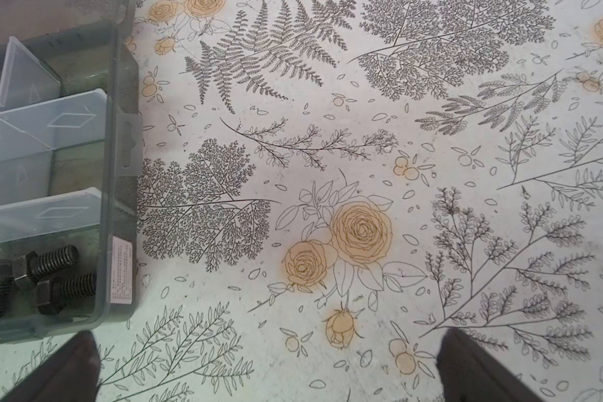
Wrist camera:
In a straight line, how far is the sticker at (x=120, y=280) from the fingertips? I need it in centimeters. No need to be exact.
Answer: 14 cm
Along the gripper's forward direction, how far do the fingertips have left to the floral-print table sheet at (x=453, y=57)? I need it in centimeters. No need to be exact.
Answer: 21 cm
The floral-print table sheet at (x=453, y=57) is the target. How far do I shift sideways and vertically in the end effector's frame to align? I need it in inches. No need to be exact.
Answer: Right by 6 in, up by 1 in
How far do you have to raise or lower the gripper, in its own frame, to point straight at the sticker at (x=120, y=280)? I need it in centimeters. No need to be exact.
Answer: Down by 7 cm
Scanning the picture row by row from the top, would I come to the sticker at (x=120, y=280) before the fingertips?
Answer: Yes
